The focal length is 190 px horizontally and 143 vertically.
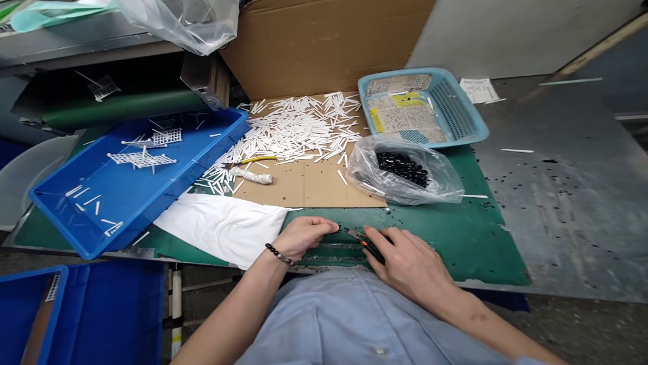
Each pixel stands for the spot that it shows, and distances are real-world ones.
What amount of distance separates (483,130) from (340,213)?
360 mm

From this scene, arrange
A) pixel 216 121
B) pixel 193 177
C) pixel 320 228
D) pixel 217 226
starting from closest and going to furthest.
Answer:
pixel 320 228 < pixel 217 226 < pixel 193 177 < pixel 216 121

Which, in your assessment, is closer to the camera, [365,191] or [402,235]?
[402,235]

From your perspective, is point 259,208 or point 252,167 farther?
point 252,167

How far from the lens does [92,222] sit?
44.7 cm

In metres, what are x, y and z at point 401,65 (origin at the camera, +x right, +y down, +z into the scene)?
(0.183, -0.375, 0.471)

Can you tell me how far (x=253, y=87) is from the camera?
1.638 feet

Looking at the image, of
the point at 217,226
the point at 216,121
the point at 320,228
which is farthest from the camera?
the point at 216,121

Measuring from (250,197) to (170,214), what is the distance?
0.723 ft

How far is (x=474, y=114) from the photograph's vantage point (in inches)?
17.22

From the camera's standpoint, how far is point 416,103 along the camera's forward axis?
1.746 ft

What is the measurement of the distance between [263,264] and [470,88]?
72.6 cm

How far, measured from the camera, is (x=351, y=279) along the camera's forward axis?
0.289 metres

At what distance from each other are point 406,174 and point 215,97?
1.531 feet

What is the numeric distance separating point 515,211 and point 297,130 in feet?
1.690

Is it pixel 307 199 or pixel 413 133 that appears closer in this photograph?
pixel 307 199

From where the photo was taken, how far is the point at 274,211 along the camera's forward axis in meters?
0.417

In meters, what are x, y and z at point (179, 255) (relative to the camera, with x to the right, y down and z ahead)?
(-0.334, 0.225, 0.410)

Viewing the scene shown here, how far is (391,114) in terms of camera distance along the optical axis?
516 millimetres

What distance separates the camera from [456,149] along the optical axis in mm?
486

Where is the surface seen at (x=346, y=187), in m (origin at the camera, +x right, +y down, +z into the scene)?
(0.046, 0.014, 0.447)

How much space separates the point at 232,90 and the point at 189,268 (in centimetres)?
154.4

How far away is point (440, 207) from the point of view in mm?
438
